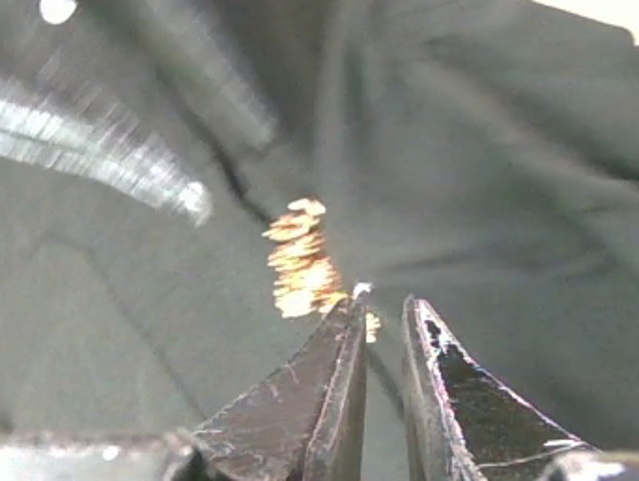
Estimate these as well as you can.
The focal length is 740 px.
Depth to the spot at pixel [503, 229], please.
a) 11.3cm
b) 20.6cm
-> b
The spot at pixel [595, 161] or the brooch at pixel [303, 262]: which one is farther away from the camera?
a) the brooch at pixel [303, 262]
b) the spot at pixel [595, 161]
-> a
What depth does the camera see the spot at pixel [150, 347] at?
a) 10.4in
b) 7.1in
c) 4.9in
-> a
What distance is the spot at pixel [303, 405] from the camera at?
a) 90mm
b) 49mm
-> a
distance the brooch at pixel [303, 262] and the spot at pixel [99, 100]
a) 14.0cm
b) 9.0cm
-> b
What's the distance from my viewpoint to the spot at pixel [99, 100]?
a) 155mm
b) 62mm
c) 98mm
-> a
